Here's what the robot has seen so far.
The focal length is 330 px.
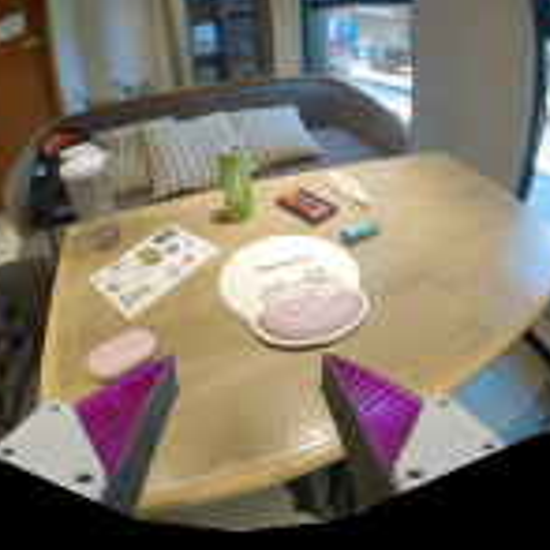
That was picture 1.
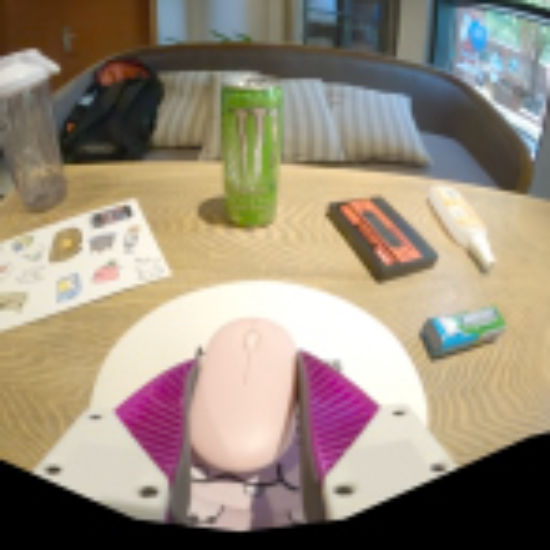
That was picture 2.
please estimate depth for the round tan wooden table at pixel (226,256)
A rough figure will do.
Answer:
Somewhere near 31 centimetres.
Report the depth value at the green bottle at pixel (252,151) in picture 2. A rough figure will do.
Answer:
That's 29 centimetres.
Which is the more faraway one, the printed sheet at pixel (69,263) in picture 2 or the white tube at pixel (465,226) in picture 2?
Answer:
The white tube is the more distant one.
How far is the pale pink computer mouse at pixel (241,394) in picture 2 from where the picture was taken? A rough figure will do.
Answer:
The pale pink computer mouse at pixel (241,394) in picture 2 sits about 14 centimetres away.
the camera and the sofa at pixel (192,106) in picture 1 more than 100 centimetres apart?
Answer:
yes
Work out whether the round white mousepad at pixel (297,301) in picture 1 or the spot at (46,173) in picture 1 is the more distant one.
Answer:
My answer is the spot at (46,173) in picture 1.
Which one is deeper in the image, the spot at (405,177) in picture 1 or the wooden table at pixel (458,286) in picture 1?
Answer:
The spot at (405,177) in picture 1 is deeper.
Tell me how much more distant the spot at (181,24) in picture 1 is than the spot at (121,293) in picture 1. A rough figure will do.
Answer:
It's 145 centimetres deeper.
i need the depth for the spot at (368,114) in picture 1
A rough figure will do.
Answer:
It's about 146 centimetres away.
